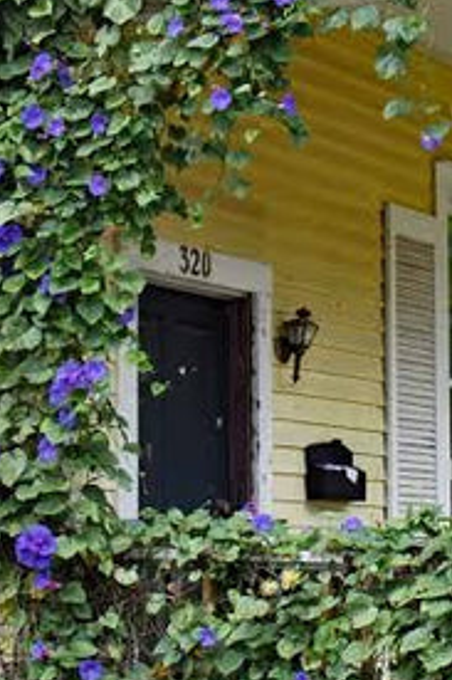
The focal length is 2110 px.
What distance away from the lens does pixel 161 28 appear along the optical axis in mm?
6875

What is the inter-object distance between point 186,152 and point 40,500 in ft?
4.11

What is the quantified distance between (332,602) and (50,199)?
1.65 metres

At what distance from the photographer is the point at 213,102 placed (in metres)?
6.81

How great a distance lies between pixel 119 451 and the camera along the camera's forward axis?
7664mm

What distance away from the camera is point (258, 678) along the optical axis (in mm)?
6724

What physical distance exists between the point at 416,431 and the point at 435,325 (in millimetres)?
558

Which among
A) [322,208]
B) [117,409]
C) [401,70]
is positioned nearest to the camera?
[401,70]

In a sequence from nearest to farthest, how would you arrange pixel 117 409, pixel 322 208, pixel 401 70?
pixel 401 70 → pixel 117 409 → pixel 322 208

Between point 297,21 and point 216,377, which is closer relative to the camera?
point 297,21

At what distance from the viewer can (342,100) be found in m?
9.46

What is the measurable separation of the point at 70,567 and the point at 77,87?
162cm

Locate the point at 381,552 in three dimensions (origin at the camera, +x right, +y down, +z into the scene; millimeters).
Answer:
(482, 658, 6512)

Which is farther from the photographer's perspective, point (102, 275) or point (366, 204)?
point (366, 204)

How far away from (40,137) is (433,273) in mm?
3500

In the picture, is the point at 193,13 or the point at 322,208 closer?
the point at 193,13

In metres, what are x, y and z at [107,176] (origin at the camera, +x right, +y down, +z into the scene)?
(-0.39, -0.54, 7.01)

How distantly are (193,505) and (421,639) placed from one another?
8.03 ft

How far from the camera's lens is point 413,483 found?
32.8 ft

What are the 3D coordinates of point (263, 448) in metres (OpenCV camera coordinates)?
(0.16, 0.46, 8.87)

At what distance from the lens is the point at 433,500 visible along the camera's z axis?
1017cm

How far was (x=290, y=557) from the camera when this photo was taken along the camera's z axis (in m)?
6.77

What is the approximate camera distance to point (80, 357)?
23.1 ft
